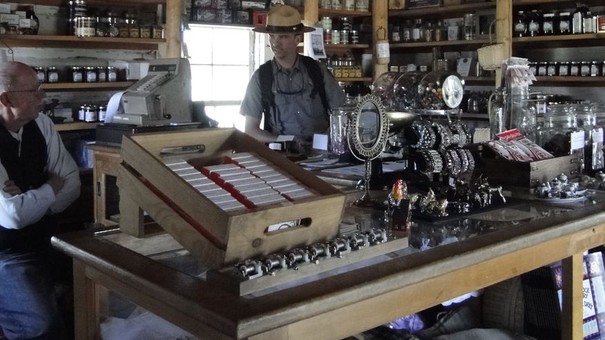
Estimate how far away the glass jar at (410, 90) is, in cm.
243.2
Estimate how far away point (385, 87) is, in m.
2.480
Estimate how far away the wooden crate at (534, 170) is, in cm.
218.2
